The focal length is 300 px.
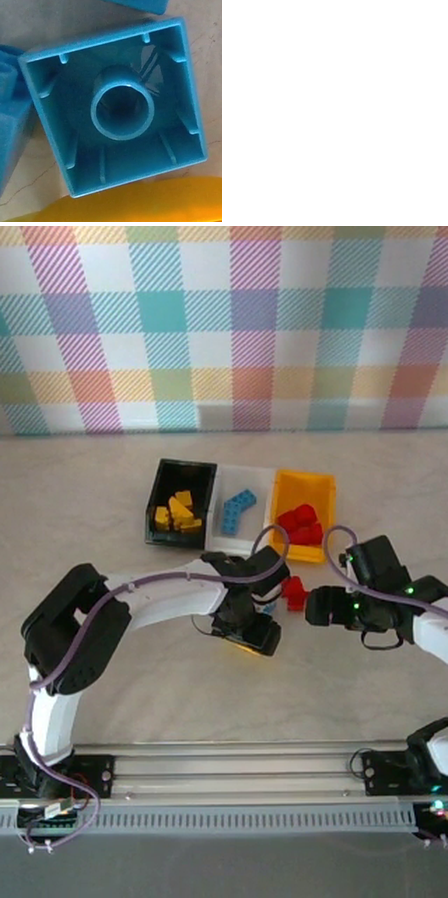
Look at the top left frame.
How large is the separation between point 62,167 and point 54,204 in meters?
0.028

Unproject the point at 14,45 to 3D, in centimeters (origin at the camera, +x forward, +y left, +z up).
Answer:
(7.8, 2.3, 1.6)

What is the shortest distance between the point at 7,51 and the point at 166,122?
0.043m

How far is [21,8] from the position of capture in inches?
2.96

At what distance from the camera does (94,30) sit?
7.7 cm

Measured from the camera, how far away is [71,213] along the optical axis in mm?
80

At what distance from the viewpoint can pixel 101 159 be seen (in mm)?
73

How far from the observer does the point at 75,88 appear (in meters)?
0.079

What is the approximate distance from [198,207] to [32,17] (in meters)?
0.063

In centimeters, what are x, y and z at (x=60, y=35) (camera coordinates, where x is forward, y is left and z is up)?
(7.8, 1.3, 1.9)

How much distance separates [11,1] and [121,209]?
2.28 inches

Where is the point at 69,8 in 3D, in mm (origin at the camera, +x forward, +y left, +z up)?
(75, 10, 25)

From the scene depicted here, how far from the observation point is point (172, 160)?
0.065 metres

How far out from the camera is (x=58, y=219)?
0.079 metres

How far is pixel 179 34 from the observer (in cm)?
5.6

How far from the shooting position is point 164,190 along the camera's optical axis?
3.35 inches
